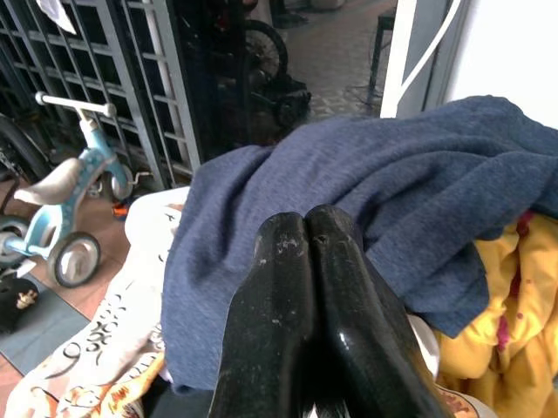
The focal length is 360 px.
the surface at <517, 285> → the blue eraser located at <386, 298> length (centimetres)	No blue eraser in view.
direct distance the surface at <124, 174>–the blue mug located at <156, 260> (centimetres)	Not in frame.
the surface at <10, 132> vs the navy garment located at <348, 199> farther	surface at <10, 132>
